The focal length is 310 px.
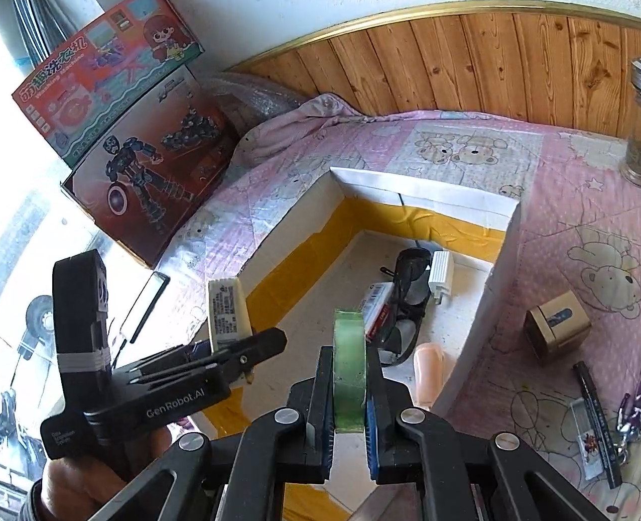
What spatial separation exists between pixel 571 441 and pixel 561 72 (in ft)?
1.72

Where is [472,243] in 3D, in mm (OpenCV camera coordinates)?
(157, -19, 293)

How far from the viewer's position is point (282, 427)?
73mm

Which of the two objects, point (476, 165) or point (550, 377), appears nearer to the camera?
point (550, 377)

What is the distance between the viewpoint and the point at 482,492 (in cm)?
5.4

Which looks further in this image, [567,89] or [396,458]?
[567,89]

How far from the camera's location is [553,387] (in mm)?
209

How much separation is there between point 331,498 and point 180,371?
0.690 ft

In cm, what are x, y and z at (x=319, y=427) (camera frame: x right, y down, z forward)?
(-0.1, 4.4, 7.4)

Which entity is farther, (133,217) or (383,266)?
(133,217)

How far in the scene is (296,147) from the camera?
0.67 metres

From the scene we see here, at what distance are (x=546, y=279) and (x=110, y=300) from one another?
100.6 cm

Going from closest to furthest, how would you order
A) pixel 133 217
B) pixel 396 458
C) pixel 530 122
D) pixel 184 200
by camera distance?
1. pixel 396 458
2. pixel 530 122
3. pixel 133 217
4. pixel 184 200

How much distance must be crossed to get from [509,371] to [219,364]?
10.11 inches

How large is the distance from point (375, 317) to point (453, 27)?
19.04 inches

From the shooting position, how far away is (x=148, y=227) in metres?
0.68

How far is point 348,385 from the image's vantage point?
91 mm

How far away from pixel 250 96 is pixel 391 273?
1.961 feet

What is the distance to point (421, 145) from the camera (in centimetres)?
50.7

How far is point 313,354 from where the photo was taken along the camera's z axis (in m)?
0.36

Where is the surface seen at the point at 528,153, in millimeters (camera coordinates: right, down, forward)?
(323, -175, 385)

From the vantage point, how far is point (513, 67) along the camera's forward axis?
368 millimetres

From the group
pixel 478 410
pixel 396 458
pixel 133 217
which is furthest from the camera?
pixel 133 217
